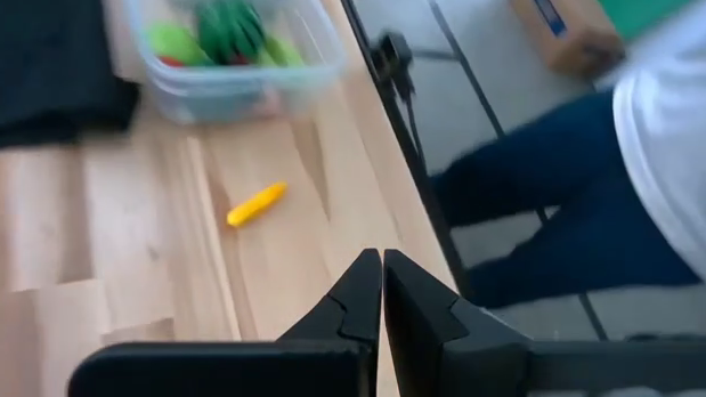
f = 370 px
From pixel [636, 253], how far is pixel [639, 24] in millimetres? Number only.

2557

Pixel [7, 127] — depth in millimetres? Number only.

269

Now determine: pixel [153, 216] or pixel [639, 24], which is farther from the camera?

pixel [639, 24]

how far apart pixel [508, 77] and pixel [139, 203]
In millimetres, please. Number only.

2598

